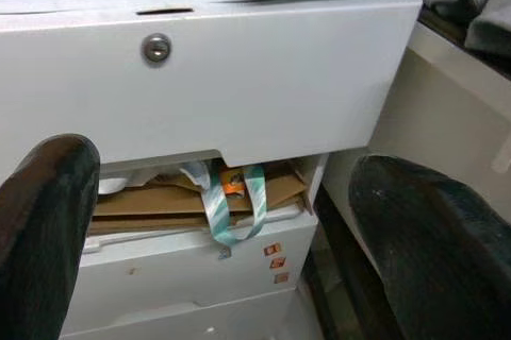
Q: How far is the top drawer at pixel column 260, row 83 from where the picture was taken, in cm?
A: I'd estimate 33.4 centimeters.
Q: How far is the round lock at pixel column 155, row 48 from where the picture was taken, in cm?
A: I'd estimate 29.4 centimeters.
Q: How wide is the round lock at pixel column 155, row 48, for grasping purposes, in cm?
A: My estimate is 2.0 centimeters.
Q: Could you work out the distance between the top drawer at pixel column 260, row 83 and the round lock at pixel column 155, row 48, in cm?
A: Somewhere around 8.9 centimeters.
